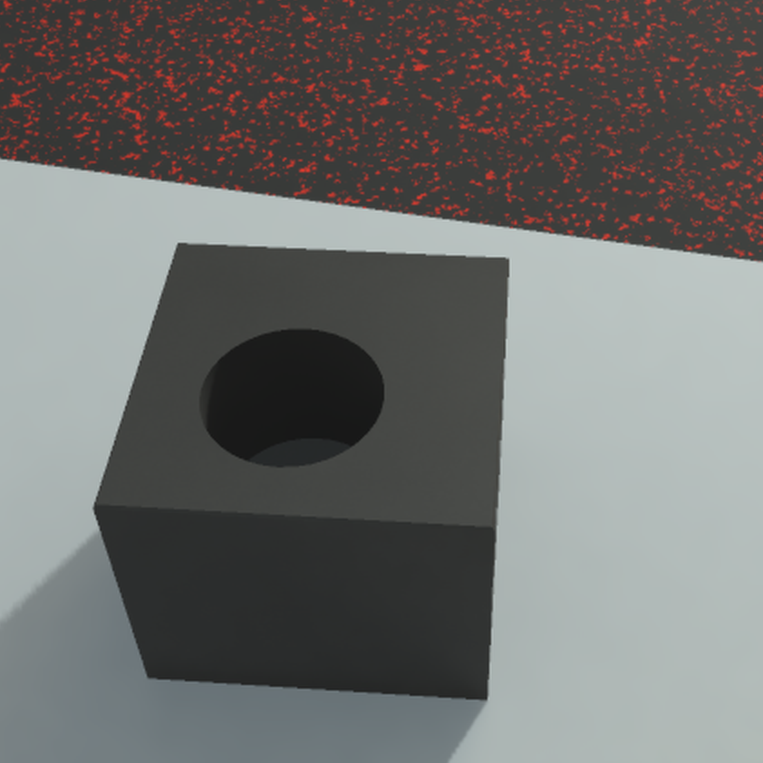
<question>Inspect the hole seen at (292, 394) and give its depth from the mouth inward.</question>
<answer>3.2 cm</answer>
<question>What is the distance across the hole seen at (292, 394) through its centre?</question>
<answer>3.3 cm</answer>
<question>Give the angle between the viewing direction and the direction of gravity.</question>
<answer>42 degrees</answer>
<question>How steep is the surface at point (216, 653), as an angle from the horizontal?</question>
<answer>90 degrees</answer>
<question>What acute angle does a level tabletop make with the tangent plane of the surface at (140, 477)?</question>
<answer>0 degrees</answer>
